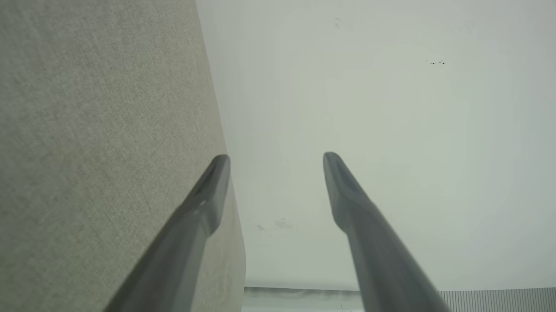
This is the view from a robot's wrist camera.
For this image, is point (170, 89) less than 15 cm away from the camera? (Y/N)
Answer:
N
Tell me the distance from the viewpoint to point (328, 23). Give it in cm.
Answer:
~52.5 cm
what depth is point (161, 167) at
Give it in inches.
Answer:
~9.3 in
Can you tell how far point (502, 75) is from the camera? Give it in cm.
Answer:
~57.2 cm
